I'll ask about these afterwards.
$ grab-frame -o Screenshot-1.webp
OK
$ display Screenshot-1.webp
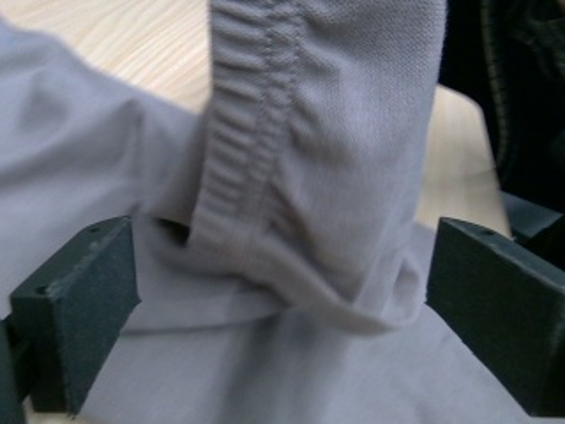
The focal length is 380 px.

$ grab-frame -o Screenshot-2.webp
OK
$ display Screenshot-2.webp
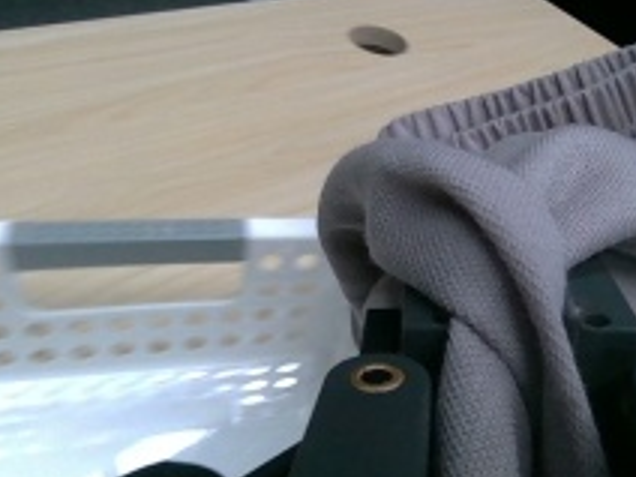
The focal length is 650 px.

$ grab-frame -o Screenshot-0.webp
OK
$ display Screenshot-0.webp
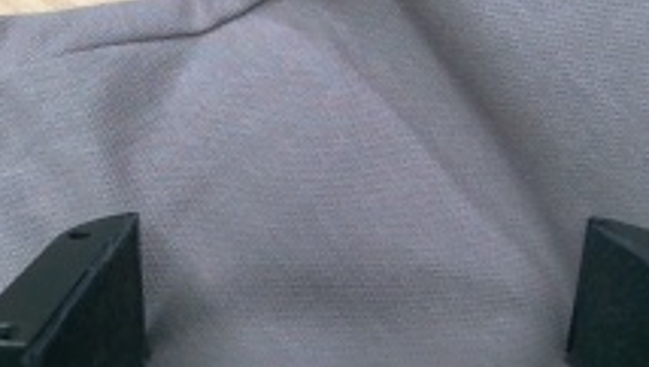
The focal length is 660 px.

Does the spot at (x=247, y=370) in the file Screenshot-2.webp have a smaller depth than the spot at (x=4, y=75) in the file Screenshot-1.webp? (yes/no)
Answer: No
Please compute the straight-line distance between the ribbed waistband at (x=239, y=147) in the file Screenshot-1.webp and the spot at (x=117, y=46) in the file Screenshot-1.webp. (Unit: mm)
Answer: 251
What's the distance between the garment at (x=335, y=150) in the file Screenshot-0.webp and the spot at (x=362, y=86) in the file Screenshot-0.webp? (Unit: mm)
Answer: 18
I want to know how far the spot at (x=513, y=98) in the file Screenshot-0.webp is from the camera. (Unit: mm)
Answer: 119
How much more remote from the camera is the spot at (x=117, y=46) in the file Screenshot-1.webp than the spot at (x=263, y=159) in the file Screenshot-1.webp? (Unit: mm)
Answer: 189
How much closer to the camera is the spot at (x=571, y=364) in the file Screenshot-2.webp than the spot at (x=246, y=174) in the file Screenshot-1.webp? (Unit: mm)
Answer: 38
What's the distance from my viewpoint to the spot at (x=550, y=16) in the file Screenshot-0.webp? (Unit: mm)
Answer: 132
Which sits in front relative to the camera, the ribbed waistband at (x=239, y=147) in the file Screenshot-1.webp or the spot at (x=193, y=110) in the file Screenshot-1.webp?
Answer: ribbed waistband at (x=239, y=147) in the file Screenshot-1.webp
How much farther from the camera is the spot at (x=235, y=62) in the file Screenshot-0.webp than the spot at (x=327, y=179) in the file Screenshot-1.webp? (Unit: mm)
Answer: 26
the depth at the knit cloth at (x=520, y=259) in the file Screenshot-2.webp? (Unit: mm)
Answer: 77
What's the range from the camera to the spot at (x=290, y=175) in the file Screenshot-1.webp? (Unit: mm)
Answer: 108
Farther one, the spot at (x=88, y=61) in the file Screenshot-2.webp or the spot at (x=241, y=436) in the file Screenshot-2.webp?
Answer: spot at (x=88, y=61) in the file Screenshot-2.webp
